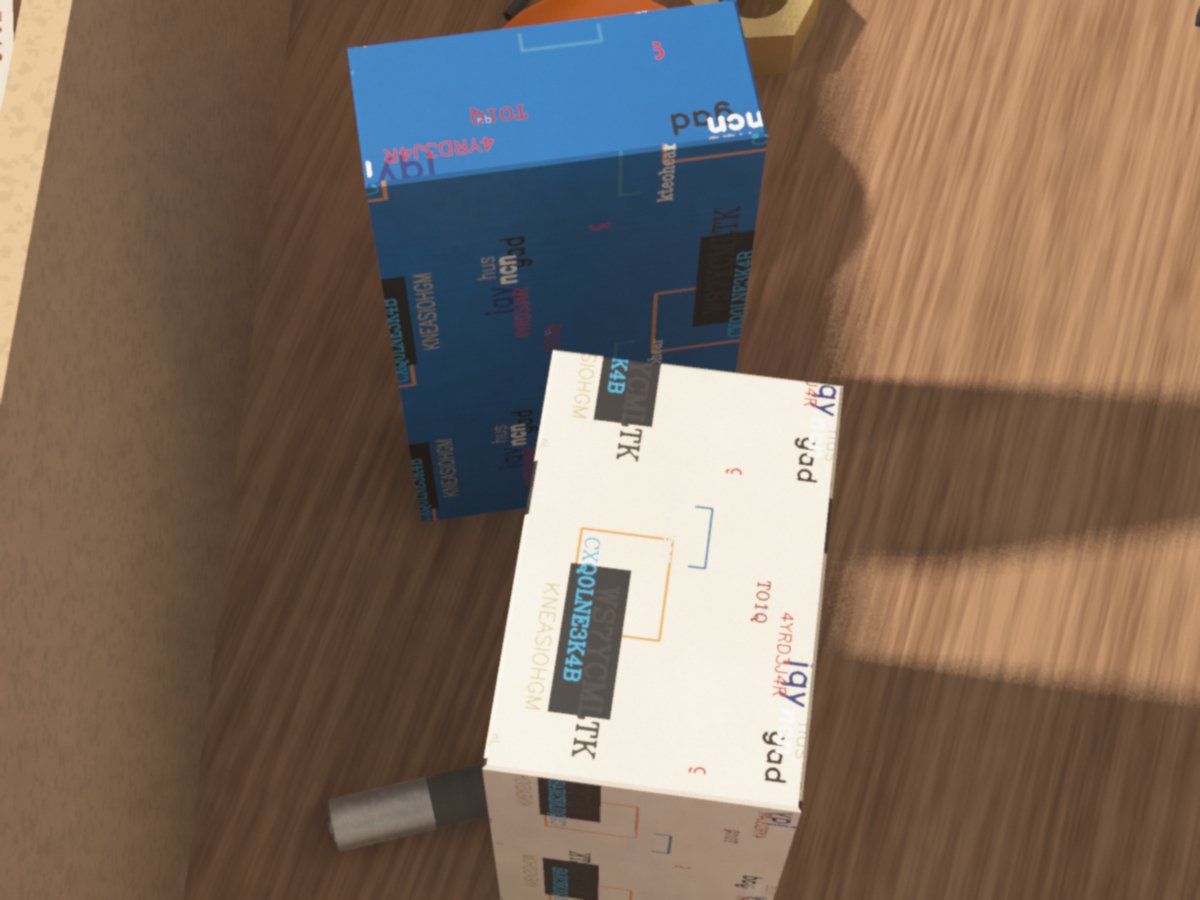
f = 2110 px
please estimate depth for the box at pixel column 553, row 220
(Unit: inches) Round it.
Depth: 19 inches.
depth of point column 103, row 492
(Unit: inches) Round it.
Maybe 18 inches.
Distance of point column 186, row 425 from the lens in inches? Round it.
Its depth is about 22 inches.
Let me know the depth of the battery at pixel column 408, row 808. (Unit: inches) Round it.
That's 22 inches.
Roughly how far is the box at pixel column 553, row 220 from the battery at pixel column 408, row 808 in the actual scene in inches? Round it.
They're about 7 inches apart.
